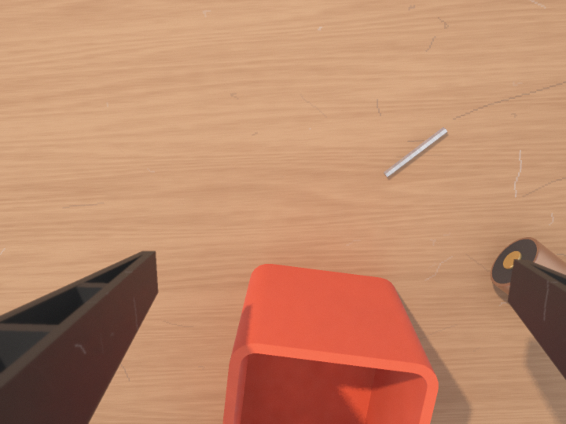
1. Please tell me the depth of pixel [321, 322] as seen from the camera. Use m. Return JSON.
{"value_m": 0.178}
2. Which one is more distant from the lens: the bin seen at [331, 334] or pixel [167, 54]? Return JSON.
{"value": "pixel [167, 54]"}
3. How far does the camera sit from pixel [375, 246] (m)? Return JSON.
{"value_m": 0.224}
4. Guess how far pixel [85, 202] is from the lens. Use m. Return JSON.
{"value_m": 0.223}
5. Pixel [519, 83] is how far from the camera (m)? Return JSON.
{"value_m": 0.204}
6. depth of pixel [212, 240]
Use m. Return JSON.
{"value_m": 0.226}
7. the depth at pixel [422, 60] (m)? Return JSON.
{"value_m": 0.203}
